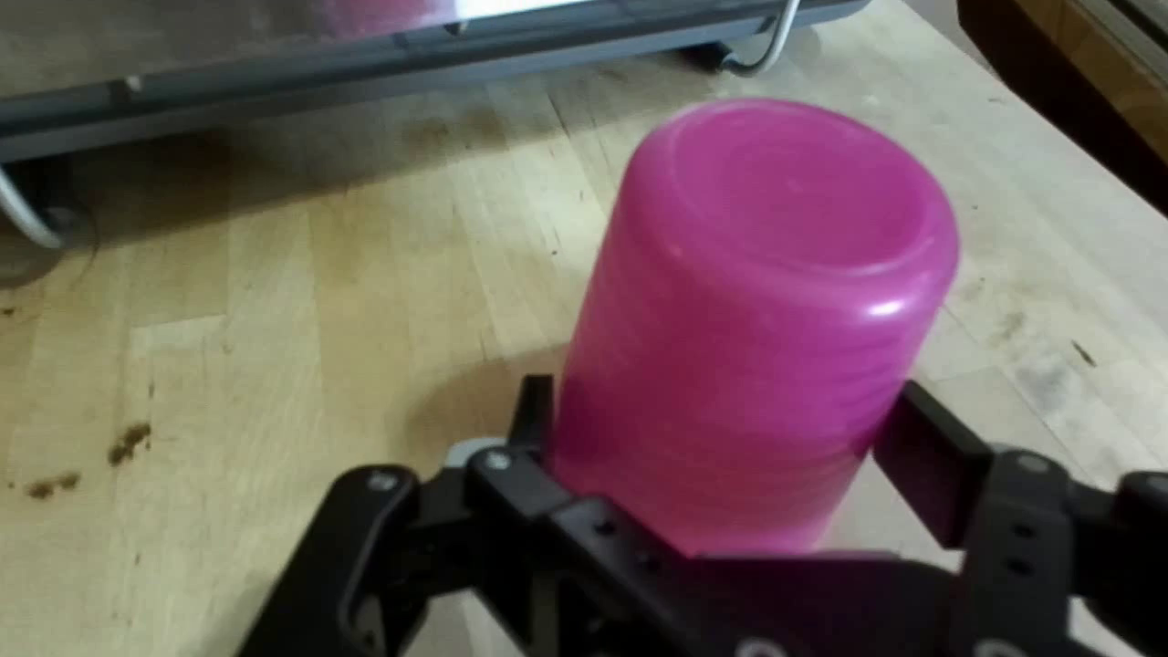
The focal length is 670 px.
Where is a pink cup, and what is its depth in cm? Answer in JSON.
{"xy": [747, 337], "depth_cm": 10.5}
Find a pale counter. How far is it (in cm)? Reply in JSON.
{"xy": [273, 365], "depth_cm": 18.0}
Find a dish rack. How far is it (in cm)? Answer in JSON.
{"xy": [182, 36], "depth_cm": 15.6}
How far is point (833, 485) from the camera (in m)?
0.133
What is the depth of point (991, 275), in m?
0.226
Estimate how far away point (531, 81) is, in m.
0.277
